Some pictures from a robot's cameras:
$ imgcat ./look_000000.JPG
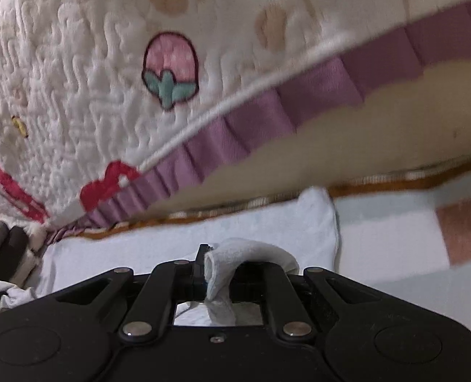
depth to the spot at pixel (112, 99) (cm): 25.4
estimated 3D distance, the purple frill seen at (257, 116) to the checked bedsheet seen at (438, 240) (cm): 20.4
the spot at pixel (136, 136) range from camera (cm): 28.5
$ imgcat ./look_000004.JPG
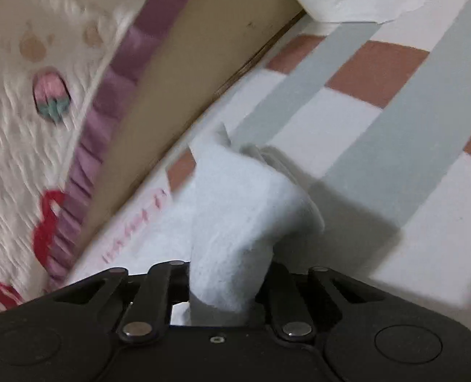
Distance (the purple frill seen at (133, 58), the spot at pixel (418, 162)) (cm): 31.7
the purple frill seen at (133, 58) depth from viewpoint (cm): 28.9
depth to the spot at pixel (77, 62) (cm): 27.5
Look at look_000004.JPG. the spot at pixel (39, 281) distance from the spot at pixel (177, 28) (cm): 53.2
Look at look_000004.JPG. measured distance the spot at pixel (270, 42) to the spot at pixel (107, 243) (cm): 37.1
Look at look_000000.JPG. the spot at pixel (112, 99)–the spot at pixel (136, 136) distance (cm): 5.1
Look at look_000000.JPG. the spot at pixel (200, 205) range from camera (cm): 35.1
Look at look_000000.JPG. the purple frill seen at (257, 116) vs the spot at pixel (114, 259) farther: spot at pixel (114, 259)
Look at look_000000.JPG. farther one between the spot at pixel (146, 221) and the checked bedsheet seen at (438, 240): spot at pixel (146, 221)
